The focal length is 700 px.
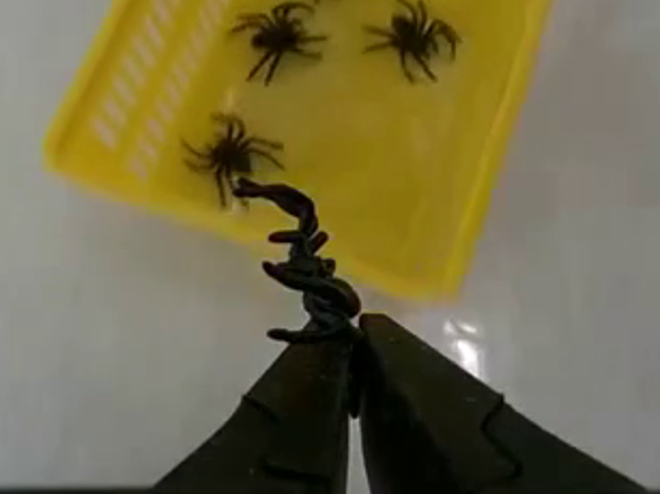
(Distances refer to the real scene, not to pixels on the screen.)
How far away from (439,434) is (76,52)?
224 millimetres

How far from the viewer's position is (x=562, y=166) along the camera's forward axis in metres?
0.233

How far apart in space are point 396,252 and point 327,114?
54 mm

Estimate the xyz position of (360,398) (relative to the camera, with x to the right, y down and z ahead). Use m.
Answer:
(0.004, 0.020, 0.094)

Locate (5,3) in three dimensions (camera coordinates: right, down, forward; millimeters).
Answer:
(-123, -92, 252)

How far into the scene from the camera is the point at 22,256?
0.227 meters

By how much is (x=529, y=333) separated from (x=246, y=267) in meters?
0.091

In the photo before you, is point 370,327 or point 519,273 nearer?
point 370,327

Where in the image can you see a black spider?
(299, 248)

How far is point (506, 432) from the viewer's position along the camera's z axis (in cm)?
7.0

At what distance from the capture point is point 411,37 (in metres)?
0.242

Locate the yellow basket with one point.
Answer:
(338, 41)

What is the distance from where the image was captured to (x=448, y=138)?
8.97 inches

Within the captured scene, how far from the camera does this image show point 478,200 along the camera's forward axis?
17.2 centimetres

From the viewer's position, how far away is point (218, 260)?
0.226m

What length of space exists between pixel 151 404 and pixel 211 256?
0.050 m

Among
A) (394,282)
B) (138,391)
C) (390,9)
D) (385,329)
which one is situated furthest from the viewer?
(390,9)

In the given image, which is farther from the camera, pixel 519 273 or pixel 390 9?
pixel 390 9

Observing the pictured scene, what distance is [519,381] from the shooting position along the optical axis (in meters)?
0.216
